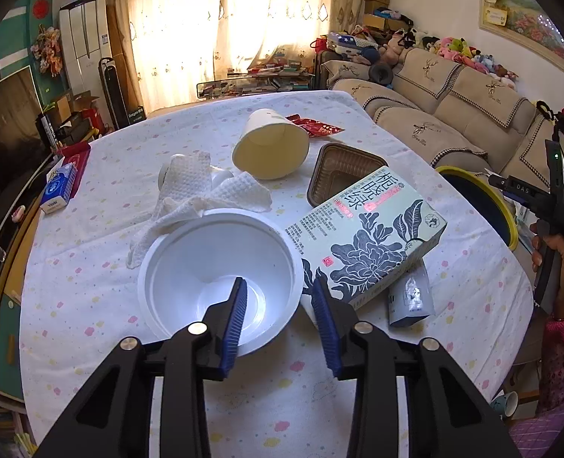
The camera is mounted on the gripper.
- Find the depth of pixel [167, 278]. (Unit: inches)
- 5.3 inches.
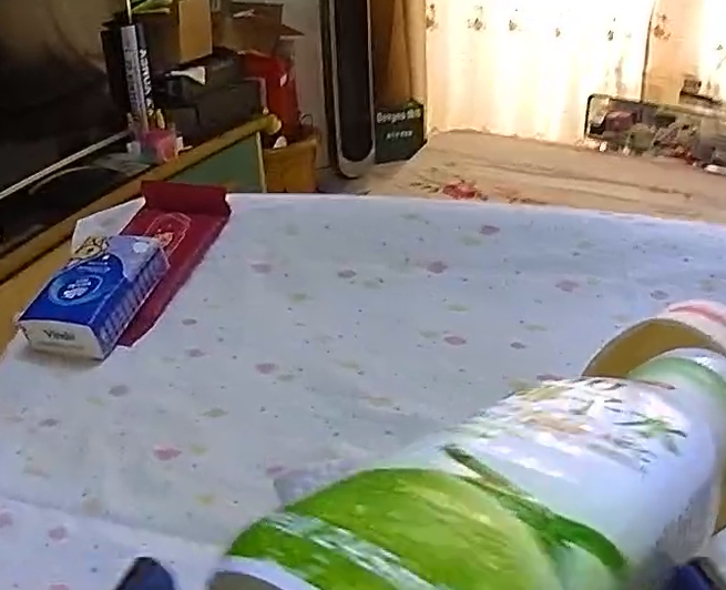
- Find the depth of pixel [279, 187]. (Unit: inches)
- 94.6 inches.
